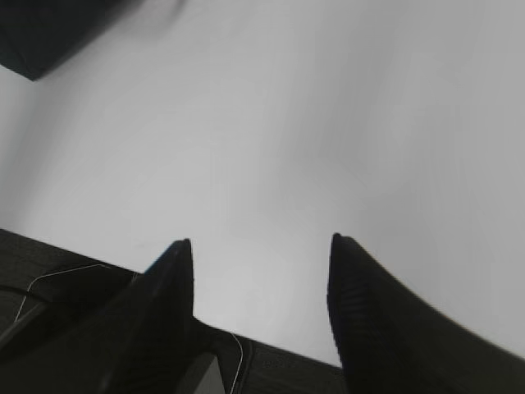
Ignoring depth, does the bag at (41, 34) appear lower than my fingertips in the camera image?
No
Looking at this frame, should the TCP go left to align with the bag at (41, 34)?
Yes
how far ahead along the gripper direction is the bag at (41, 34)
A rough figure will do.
28 centimeters
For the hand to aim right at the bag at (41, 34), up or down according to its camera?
Up
